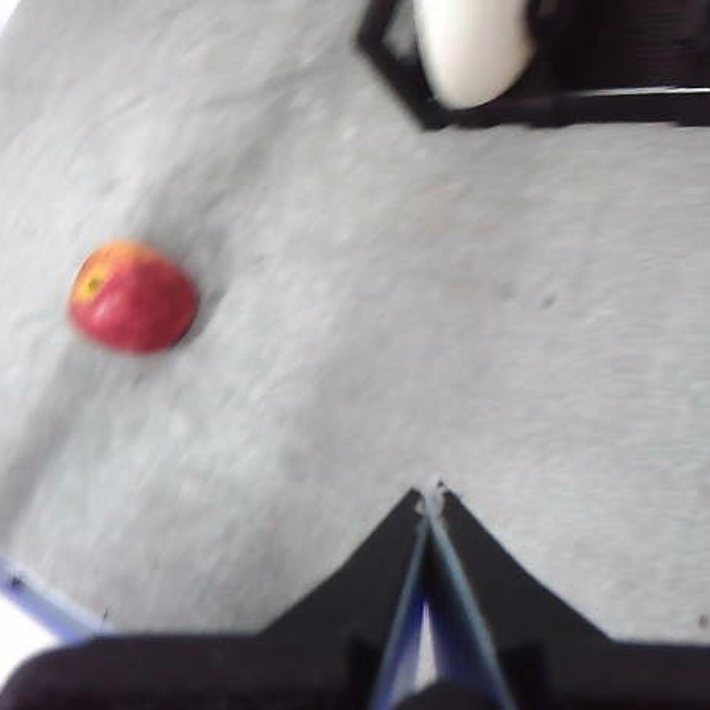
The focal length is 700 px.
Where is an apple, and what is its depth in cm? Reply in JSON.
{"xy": [135, 302], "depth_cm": 43.9}
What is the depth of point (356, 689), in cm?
6.1
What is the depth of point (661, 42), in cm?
38.2
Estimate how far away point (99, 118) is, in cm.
64.1
